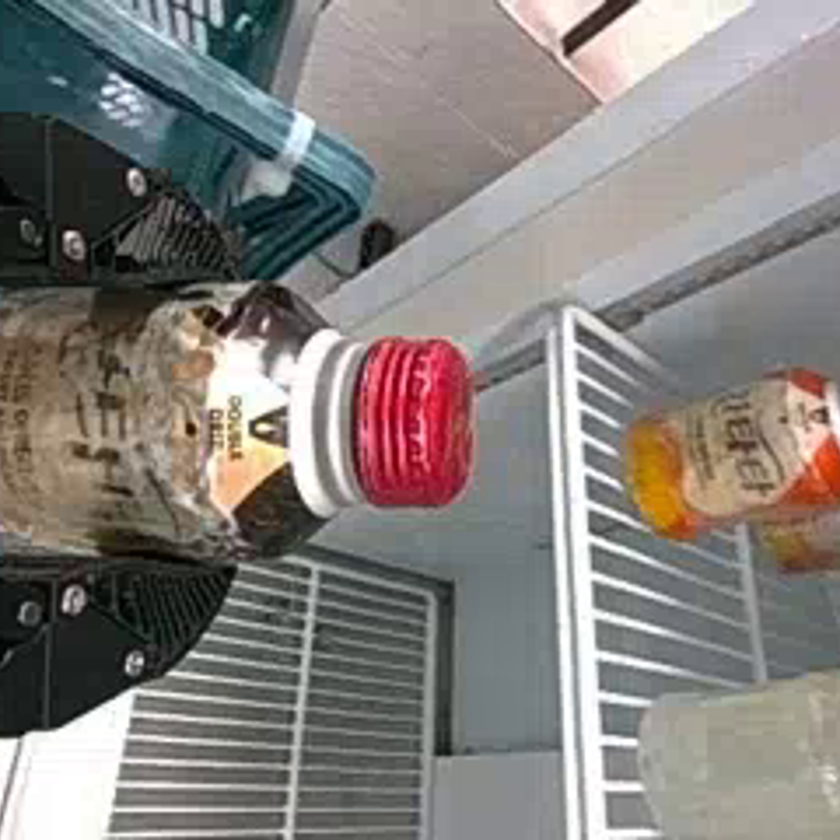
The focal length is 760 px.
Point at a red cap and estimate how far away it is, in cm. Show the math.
Position in the image: (414, 425)
Edges: (413, 337), (413, 505)
Size in pixels = 505 - 337 = 168 px
True size ~ 3.7 cm
Depth = focal length * true size / size in pixels = 760 * 3.7 / 168 = 16.7 cm
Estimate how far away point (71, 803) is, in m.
0.531
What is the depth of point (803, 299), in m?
0.407
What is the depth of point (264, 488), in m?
0.159
